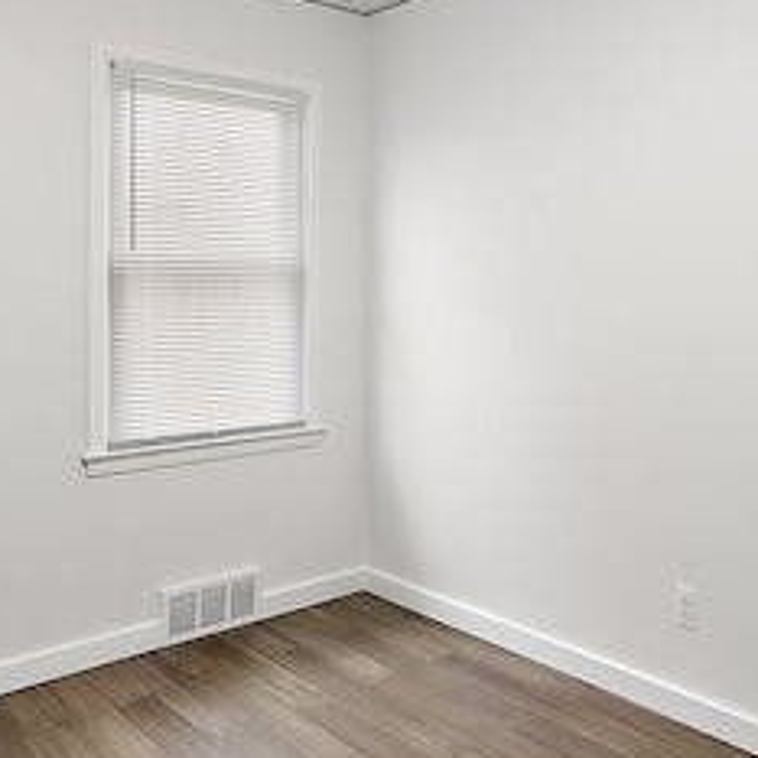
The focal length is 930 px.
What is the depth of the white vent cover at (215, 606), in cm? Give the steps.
Endpoints: (161, 617), (258, 594)
Real span ≈ 39.1 cm
Span in pixels = √((258 − 161)² + (617 − 594)²) = 100 px
Depth = focal length × real span ÷ span in pixels = 930 × 39.1 ÷ 100 = 363.6 cm
